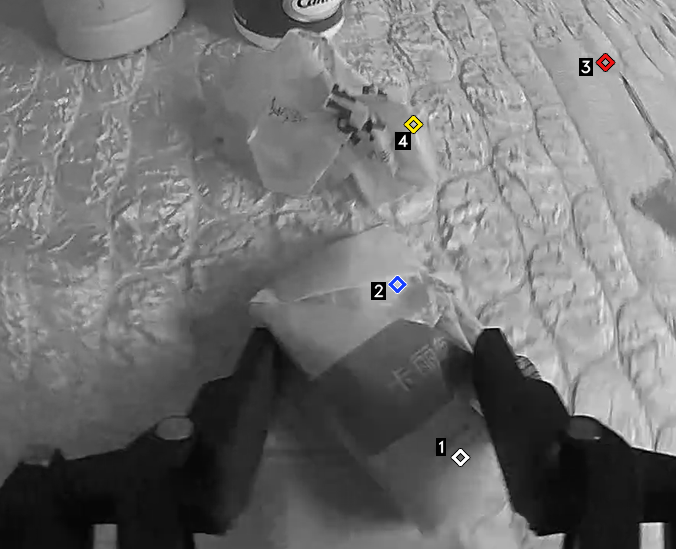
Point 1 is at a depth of 0.102 m.
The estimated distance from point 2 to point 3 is 0.195 m.
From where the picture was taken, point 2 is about 0.112 m away.
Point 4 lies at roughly 0.131 m from the camera.
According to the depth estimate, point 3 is 0.204 m from the camera.
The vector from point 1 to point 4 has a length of 0.092 m.
